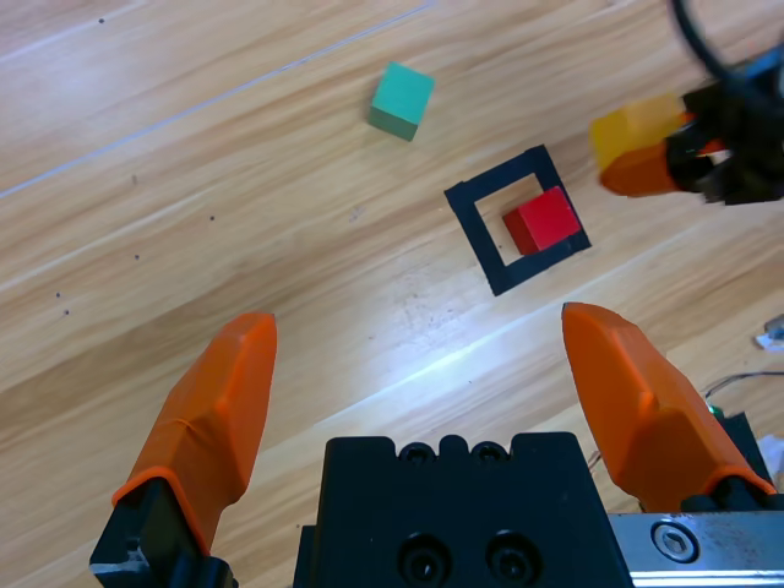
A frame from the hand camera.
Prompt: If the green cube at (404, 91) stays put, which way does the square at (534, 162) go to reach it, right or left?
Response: left

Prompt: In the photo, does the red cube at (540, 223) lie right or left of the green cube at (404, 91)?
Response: right

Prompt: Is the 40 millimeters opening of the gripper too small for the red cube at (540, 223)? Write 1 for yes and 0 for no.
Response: 1

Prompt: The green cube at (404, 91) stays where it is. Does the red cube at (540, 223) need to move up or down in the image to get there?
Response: up

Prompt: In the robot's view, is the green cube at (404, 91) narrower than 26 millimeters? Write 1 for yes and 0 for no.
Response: 0

